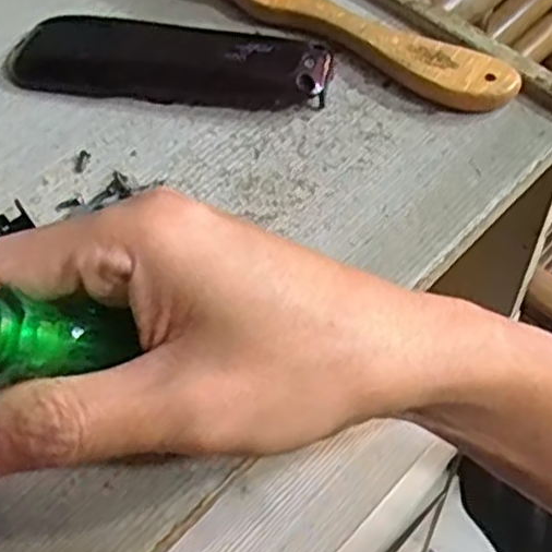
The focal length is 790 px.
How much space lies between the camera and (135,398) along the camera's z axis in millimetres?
214

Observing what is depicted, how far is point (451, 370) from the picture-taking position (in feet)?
0.781

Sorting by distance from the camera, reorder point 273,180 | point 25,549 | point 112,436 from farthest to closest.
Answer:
1. point 273,180
2. point 25,549
3. point 112,436

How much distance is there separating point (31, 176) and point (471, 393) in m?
0.202

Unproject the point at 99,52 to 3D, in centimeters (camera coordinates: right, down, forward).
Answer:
(-7.6, -9.7, 34.2)

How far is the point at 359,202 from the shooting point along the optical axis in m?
0.317

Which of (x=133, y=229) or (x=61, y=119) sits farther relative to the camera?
(x=61, y=119)

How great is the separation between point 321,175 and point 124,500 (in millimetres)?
144

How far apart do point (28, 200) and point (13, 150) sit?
0.093 ft

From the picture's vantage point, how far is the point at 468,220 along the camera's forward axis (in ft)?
1.013

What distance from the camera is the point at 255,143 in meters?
0.336

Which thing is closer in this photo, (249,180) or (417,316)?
(417,316)

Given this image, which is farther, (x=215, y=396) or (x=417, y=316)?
(x=417, y=316)

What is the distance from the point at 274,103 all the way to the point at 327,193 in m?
0.054

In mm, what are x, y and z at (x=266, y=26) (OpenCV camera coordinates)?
(-4, -118, 368)

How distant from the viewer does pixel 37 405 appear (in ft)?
0.707

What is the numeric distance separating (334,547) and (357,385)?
1.092 feet

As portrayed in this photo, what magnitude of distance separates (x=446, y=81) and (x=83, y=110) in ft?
0.523

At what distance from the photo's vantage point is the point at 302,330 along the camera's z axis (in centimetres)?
22.0

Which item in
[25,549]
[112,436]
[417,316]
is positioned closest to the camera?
[112,436]

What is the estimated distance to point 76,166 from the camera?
0.336 metres

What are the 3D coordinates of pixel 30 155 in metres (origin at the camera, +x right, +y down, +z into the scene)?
(-0.104, -0.052, 0.341)

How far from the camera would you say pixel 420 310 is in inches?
9.46
